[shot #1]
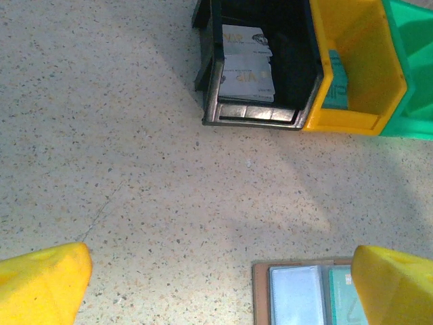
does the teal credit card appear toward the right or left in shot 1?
Right
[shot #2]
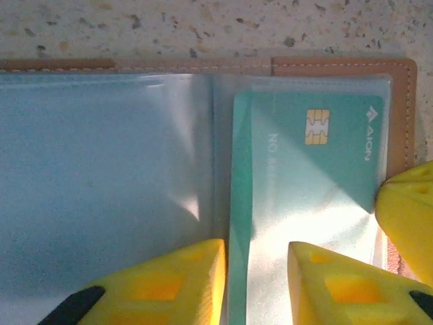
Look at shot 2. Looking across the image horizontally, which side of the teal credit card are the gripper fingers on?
Left
